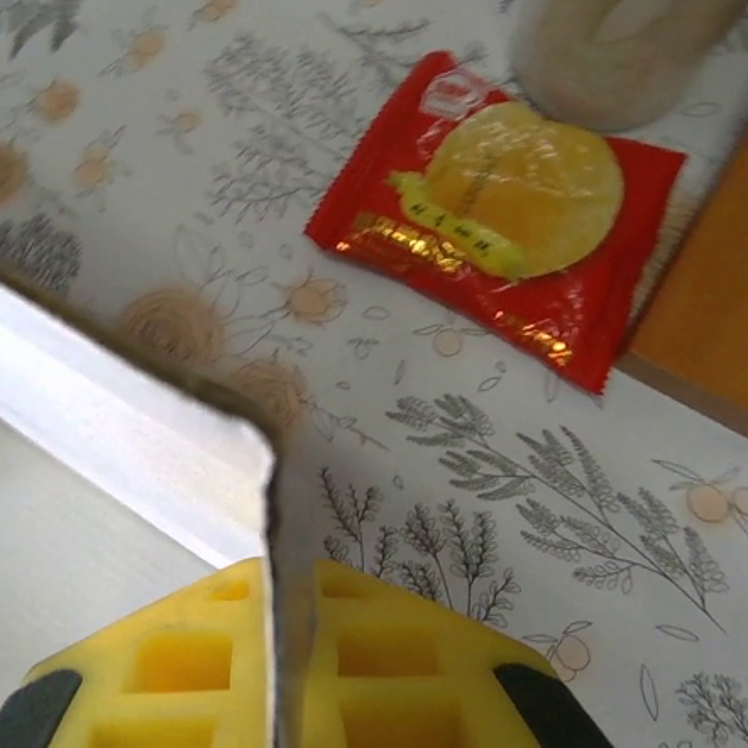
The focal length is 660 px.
### How wide should I open the fingers to get around the red snack packet near column 515, row 215?
around 0.067 m

### What does the red snack packet near column 515, row 215 measure lengthwise?
around 0.101 m

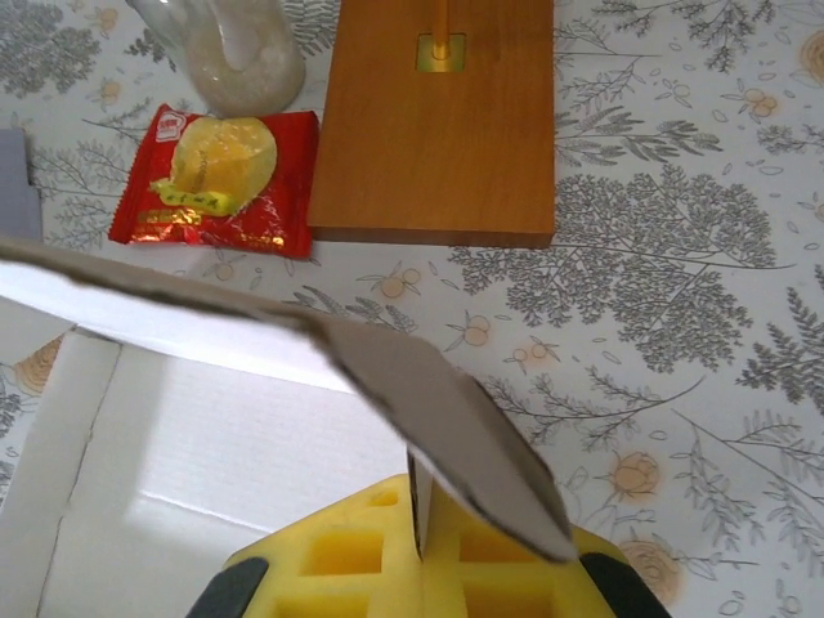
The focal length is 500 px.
### How wide should I open the fingers to get around the red packet near column 219, row 183?
around 0.067 m

